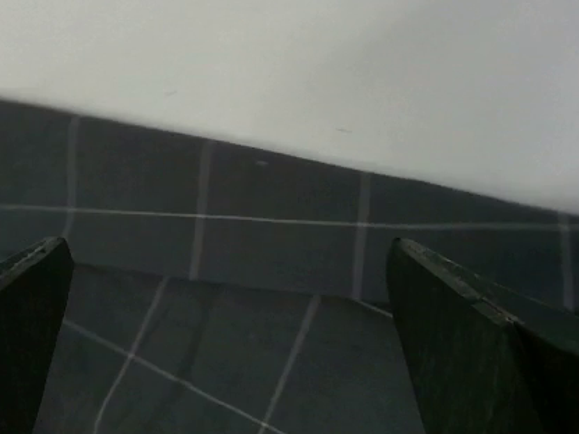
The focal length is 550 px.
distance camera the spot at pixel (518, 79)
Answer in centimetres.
32.0
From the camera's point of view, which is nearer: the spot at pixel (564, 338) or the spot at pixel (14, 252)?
spot at pixel (564, 338)
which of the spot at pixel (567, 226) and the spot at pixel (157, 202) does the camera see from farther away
spot at pixel (157, 202)
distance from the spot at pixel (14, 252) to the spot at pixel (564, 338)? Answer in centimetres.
37.3
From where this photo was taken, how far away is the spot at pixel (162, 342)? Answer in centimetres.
34.5
